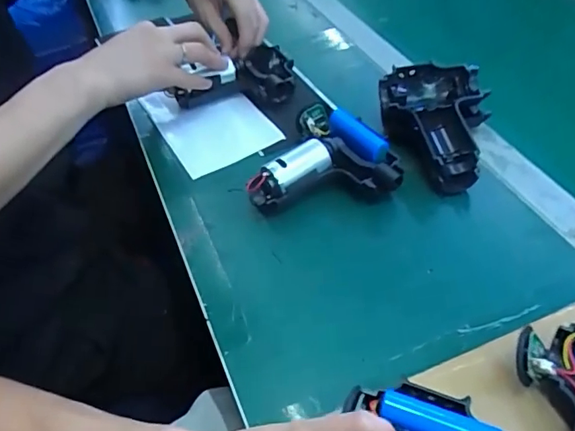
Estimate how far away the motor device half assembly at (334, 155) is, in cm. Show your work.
Opposite edges: (245, 186), (398, 160)
True size ≈ 15.0 cm
Size in the image = sqrt((398 - 245)^2 + (186 - 160)^2) = 155 px
Focal length ≈ 510 px
Depth = focal length * true size / size in the image = 510 * 15.0 / 155 = 49.4 cm
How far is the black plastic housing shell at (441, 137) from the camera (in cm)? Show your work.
Opposite edges: (435, 64), (436, 192)
True size ≈ 12.6 cm
Size in the image = sqrt((436 - 435)^2 + (192 - 64)^2) = 128 px
Depth = focal length * true size / size in the image = 510 * 12.6 / 128 = 50.2 cm
